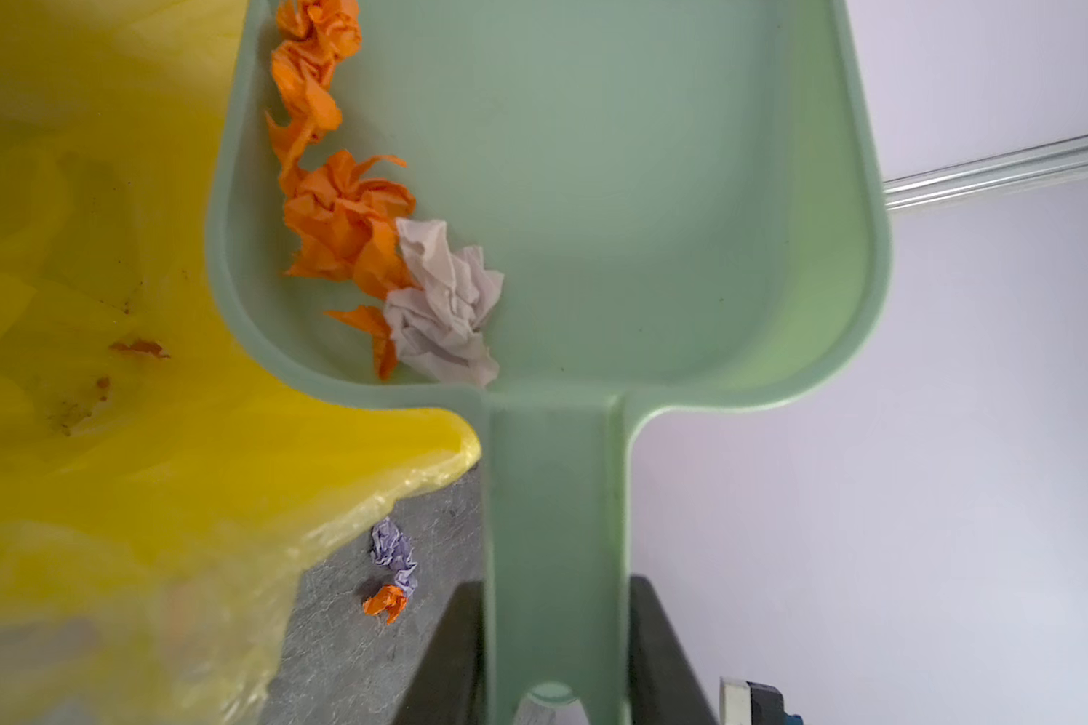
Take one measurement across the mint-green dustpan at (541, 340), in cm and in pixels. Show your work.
True size ≈ 11.7 cm
Opposite edges: (234, 334), (858, 348)
Apparent size = √((858 - 234)² + (348 - 334)²) = 624 px
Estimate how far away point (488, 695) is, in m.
0.066
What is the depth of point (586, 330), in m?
0.129
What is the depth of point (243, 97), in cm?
10.5
